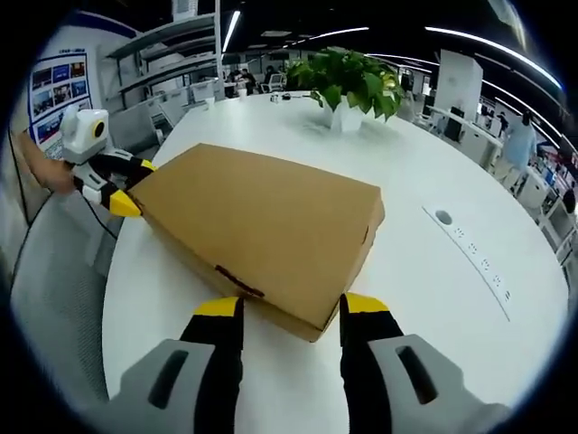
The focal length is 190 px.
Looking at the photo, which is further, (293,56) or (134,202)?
(293,56)

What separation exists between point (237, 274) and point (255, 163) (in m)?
0.150

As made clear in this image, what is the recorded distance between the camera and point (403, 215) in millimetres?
283

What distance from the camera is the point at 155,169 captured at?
0.245 meters

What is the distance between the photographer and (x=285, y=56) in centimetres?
489.0

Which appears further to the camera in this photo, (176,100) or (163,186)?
(176,100)

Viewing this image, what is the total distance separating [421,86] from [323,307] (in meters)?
6.423

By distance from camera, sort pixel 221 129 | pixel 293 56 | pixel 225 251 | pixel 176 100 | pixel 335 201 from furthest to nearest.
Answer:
pixel 293 56 → pixel 176 100 → pixel 221 129 → pixel 335 201 → pixel 225 251

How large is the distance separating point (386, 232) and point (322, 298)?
7.87 inches

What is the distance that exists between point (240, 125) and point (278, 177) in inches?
23.27

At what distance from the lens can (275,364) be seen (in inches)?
5.49

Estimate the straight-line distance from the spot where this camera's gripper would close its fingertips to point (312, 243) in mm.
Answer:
35

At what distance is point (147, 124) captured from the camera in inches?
57.15

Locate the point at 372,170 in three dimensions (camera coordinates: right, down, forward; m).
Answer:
(0.184, -0.097, 0.390)

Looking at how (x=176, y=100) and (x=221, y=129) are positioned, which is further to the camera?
(x=176, y=100)

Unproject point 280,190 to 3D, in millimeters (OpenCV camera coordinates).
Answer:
(-9, -23, 183)

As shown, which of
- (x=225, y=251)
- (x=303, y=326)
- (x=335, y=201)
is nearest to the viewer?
(x=303, y=326)

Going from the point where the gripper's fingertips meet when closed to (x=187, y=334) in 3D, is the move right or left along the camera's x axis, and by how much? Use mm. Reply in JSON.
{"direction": "left", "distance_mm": 56}

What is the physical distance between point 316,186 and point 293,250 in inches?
3.09

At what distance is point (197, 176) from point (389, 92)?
550mm

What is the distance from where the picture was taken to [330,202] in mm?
167

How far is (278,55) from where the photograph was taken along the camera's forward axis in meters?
4.857

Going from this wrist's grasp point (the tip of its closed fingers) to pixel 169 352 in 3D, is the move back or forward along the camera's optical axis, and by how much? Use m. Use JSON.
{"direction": "back", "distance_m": 0.081}

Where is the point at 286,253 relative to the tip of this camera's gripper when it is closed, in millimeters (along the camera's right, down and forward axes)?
(-14, -28, 1)

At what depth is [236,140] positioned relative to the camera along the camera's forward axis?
0.541 m

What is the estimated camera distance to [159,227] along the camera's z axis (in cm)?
16.0

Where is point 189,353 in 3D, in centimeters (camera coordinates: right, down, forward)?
(-3.7, 5.2, 4.9)
